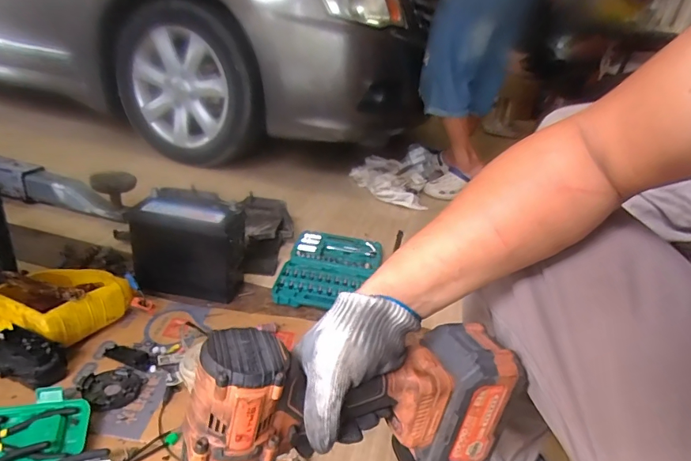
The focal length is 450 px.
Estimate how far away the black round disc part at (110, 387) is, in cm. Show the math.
Endpoints: (80, 394), (144, 380)
True span: about 11.3 cm
Span in pixels = sqrt((144 - 80)^2 + (394 - 380)^2) = 66 px
Distance from the camera = focal length * true span / span in pixels = 450 * 11.3 / 66 = 77.0 cm
